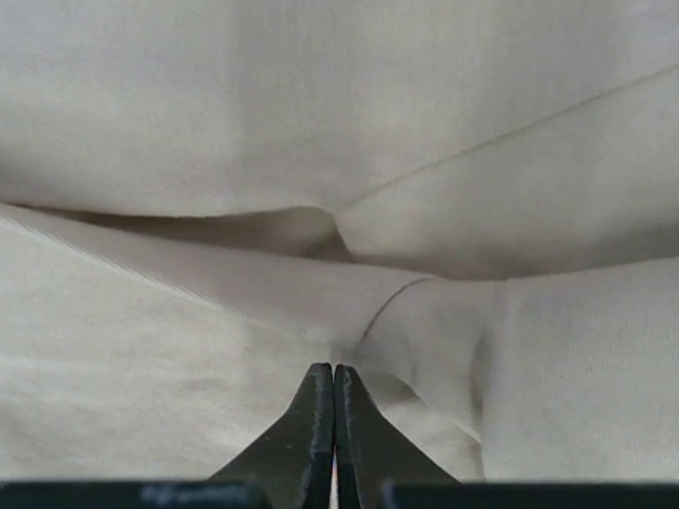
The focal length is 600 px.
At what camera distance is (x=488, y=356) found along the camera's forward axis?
13.9 cm

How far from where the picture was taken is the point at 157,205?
6.13 inches

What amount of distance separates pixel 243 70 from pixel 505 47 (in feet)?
0.19

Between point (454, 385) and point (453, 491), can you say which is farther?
point (454, 385)

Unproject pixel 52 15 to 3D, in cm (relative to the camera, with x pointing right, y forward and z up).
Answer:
(-6.8, 14.5, 5.7)

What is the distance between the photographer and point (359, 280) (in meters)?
0.15

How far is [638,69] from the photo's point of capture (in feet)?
0.40

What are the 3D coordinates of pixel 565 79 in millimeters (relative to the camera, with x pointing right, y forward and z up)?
(47, 127, 36)

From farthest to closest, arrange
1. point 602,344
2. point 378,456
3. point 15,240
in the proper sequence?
point 15,240, point 602,344, point 378,456

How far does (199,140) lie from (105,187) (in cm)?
3.1

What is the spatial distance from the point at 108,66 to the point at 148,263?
0.160ft

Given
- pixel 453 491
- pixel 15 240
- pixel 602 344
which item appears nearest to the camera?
pixel 453 491

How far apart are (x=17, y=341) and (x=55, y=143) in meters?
0.07

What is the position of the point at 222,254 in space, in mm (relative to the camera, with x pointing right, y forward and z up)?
(-30, 155, 0)

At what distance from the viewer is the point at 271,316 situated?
152mm

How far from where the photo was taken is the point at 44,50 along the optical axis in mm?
148

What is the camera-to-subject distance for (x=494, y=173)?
13.6 cm

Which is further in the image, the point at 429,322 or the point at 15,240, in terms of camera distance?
the point at 15,240

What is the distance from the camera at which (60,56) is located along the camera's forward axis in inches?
5.79

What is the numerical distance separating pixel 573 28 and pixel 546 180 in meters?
0.03

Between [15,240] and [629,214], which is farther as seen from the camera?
[15,240]

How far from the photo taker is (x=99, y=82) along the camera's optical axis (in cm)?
14.7
